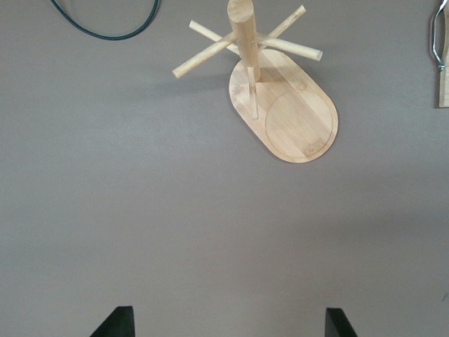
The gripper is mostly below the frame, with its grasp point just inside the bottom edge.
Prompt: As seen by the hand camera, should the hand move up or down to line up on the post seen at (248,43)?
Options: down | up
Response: up

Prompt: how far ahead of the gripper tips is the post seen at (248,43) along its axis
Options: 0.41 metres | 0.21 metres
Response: 0.21 metres

